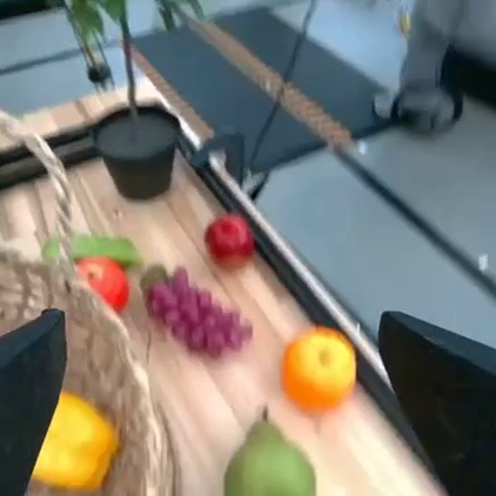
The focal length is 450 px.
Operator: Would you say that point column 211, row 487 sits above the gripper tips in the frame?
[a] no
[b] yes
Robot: [a] no
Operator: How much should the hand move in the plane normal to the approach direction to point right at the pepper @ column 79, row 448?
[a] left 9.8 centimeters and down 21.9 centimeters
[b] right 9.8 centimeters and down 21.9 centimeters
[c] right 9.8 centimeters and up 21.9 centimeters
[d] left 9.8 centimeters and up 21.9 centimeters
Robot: [a] left 9.8 centimeters and down 21.9 centimeters
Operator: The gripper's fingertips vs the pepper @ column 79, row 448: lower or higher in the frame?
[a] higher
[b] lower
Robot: [a] higher
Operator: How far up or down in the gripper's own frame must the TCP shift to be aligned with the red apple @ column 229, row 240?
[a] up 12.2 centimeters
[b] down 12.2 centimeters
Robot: [b] down 12.2 centimeters
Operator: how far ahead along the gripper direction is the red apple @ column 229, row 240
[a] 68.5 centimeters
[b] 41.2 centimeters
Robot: [b] 41.2 centimeters
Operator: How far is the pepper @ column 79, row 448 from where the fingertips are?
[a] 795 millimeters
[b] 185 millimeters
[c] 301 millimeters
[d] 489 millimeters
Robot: [c] 301 millimeters
